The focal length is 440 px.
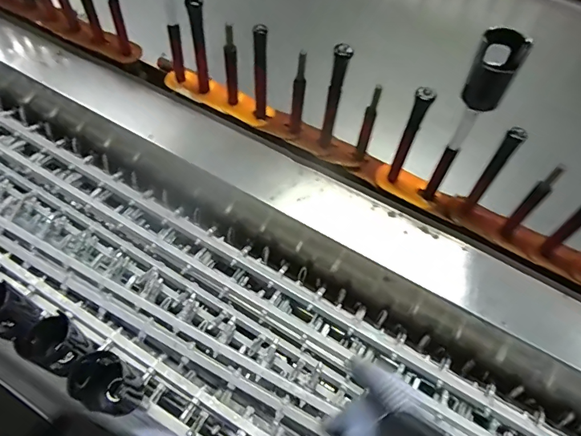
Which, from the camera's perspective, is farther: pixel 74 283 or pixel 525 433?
pixel 74 283

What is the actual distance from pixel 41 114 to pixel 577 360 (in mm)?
955

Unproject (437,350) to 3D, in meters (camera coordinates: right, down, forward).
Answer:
(0.208, 0.186, 0.620)

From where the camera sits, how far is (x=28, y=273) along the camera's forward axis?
61.5 cm

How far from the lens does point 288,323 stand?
0.607 m

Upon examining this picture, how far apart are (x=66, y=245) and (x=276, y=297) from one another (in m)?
0.333

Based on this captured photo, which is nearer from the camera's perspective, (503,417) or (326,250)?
(503,417)

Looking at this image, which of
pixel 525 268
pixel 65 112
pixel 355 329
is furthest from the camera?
pixel 65 112

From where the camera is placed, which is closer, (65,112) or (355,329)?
(355,329)

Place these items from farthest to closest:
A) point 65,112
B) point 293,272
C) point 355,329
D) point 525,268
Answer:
point 65,112 > point 293,272 > point 355,329 > point 525,268

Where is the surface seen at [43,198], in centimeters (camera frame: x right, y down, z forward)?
(-40.6, -3.2, 72.2)

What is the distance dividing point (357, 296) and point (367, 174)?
18.4 cm

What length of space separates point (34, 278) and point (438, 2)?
1006mm

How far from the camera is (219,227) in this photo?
27.53 inches

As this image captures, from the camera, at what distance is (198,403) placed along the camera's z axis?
542 mm

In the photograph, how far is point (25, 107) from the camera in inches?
31.60

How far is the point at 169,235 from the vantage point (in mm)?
683

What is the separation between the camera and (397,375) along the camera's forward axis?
582mm

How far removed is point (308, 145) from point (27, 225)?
45.6 centimetres

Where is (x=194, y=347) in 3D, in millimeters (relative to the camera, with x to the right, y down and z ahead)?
(-126, 170, 578)

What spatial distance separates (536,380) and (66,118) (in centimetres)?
86.6

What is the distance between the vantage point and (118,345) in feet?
1.867

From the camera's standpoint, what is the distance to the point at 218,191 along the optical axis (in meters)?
0.723
